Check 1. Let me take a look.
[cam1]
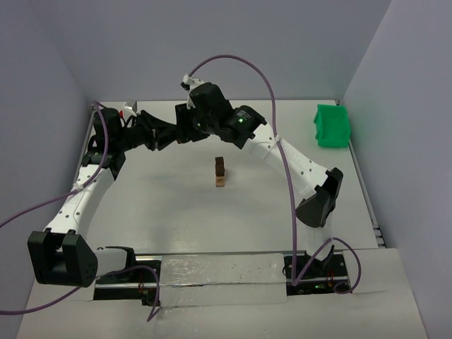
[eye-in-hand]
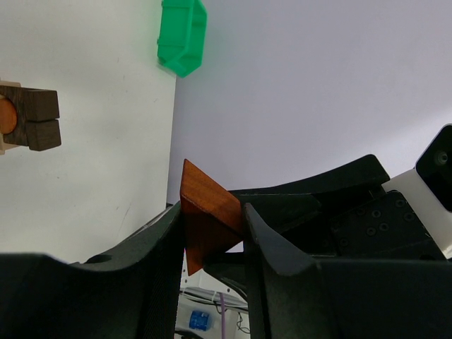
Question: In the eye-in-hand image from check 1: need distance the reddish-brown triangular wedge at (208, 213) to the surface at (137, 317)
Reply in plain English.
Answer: About 64 mm apart.

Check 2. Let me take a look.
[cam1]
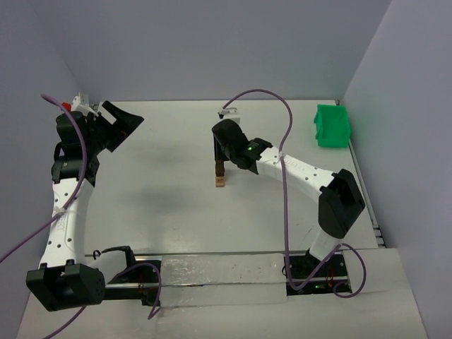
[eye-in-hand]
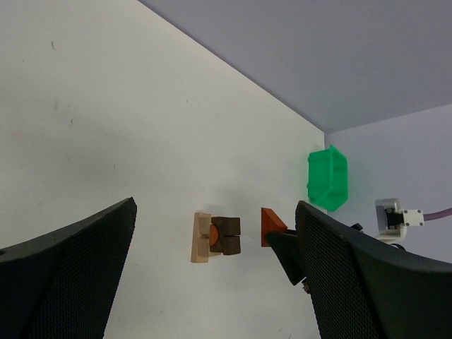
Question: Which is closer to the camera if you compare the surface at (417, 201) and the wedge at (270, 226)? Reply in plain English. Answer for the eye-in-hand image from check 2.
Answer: Closer: the wedge at (270, 226)

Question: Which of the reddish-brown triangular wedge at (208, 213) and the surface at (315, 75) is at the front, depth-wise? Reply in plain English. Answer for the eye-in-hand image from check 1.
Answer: The closer one is the reddish-brown triangular wedge at (208, 213).

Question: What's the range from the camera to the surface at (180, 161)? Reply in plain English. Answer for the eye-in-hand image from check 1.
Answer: The surface at (180, 161) sits about 900 mm away.

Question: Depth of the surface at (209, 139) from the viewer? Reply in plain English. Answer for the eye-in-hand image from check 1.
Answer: 865 mm.

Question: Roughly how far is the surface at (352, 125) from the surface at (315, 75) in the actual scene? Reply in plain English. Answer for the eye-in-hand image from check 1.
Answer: Looks like 177 mm.

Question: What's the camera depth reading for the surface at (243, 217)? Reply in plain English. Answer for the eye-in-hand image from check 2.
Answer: 622 mm or so.

